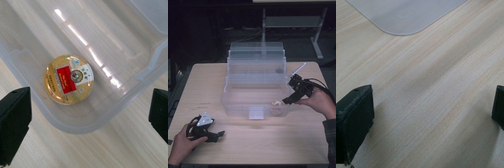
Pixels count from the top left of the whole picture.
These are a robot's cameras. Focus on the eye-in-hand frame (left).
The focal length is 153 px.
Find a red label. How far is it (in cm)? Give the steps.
Position in the image: (68, 80)
Endpoints: (61, 67), (70, 91)
Size in the image = √((70 − 61)² + (91 − 67)²) = 26 px
Real size ≈ 3.6 cm
Distance = focal length × real size / size in the image = 153 × 3.6 / 26 = 21.2 cm
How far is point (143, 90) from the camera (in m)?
0.24
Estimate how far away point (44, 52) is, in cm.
24.3
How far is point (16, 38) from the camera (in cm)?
24.6
